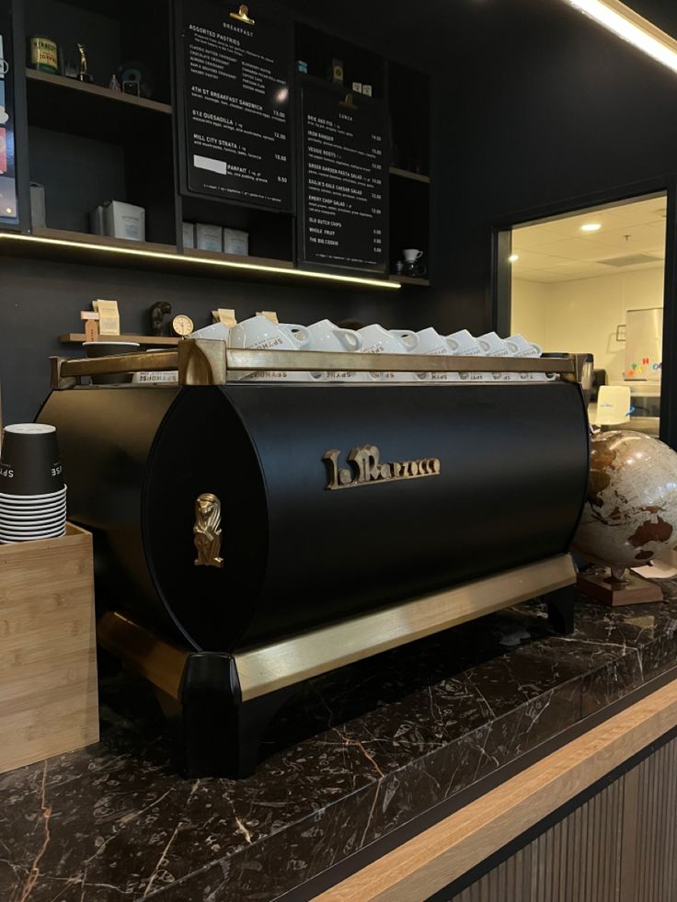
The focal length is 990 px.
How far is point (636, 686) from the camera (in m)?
1.843
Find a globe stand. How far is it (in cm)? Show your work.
Location: (618, 588)
Endpoints: (577, 582), (662, 593)
Apparent size = sqrt((662 - 577)^2 + (593 - 582)^2) = 86 px
Real size: about 18.9 cm
Distance = focal length * real size / apparent size = 990 * 18.9 / 86 = 217.6 cm
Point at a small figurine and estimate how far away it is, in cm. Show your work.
Location: (208, 531)
Endpoints: (207, 492), (209, 566)
Apparent size = sqrt((209 - 207)^2 + (566 - 492)^2) = 74 px
Real size: about 10.4 cm
Distance = focal length * real size / apparent size = 990 * 10.4 / 74 = 139.1 cm
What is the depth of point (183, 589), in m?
1.423
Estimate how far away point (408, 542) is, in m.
1.557
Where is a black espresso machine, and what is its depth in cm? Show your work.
Location: (311, 516)
Endpoints: (97, 553), (587, 464)
Apparent size = sqrt((587 - 97)^2 + (553 - 464)^2) = 498 px
Real size: about 74.0 cm
Distance = focal length * real size / apparent size = 990 * 74.0 / 498 = 147.1 cm
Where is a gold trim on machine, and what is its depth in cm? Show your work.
Location: (238, 360)
Endpoints: (54, 364), (584, 360)
Apparent size = sqrt((584 - 54)^2 + (364 - 360)^2) = 530 px
Real size: about 80.1 cm
Distance = focal length * real size / apparent size = 990 * 80.1 / 530 = 149.6 cm
